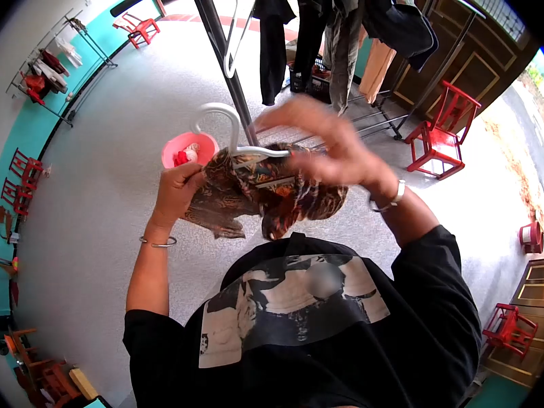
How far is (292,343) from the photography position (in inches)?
6.80

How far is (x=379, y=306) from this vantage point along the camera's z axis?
0.18 metres

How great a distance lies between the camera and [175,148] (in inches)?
48.19

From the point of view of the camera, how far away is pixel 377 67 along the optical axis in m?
0.72

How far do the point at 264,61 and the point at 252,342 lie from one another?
0.72 m

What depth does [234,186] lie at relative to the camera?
1.115ft

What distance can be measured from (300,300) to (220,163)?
0.692 ft

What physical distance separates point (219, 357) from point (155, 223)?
22.1 cm

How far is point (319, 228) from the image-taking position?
140.3 centimetres

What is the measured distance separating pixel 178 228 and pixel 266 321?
4.762 feet

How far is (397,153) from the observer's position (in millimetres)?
1466

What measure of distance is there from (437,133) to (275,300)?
1615 millimetres

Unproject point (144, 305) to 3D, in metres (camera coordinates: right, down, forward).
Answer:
(-0.215, 0.171, 0.275)

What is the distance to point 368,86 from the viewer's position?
854 millimetres

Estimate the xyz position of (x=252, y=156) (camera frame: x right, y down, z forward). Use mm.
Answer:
(-29, -74, 317)

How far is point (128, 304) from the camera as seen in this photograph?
271mm

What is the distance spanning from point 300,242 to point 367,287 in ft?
0.61

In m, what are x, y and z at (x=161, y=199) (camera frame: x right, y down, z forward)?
(-0.170, -0.009, 0.290)
